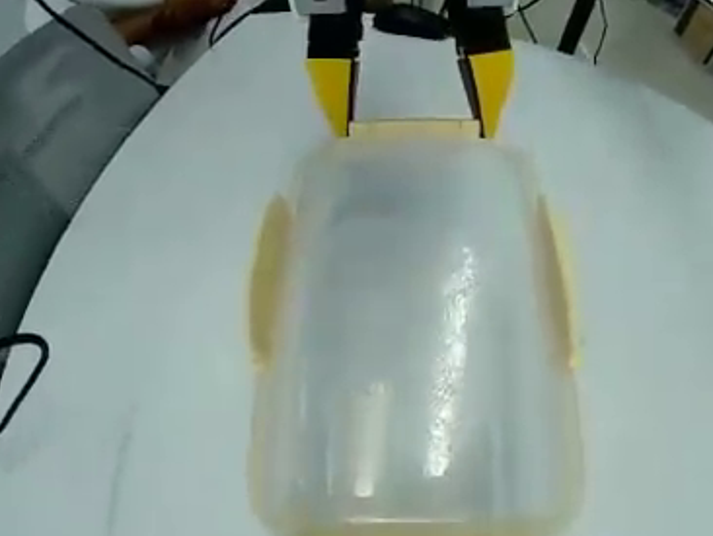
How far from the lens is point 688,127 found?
431 mm

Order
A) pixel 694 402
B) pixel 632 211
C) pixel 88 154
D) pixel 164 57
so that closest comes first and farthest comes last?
pixel 694 402 < pixel 632 211 < pixel 88 154 < pixel 164 57

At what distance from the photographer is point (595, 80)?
17.96 inches

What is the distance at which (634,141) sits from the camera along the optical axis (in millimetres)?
380

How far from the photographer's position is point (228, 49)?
465mm

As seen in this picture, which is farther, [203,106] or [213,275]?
[203,106]

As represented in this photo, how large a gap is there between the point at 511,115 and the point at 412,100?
0.328 feet

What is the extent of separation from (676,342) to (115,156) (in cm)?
52.2

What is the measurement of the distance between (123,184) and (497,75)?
314mm

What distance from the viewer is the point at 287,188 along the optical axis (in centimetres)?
31.0

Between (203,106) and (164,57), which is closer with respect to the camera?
(203,106)

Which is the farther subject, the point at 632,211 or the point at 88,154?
the point at 88,154

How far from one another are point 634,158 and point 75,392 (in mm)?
542

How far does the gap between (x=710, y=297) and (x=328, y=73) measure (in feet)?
1.148

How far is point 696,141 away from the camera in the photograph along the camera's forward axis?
1.351ft

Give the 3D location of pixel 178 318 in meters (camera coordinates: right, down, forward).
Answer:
(-0.117, 0.028, 0.250)

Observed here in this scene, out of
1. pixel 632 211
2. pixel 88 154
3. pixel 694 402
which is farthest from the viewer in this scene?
pixel 88 154

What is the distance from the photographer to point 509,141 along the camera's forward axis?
35.1 centimetres

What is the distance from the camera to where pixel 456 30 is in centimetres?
16.3

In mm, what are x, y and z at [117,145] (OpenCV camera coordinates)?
(-249, -140, 365)

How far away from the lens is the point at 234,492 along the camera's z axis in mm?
190

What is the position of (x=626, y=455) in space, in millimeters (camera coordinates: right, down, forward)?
(167, 110, 194)

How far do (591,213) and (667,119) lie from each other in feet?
1.028
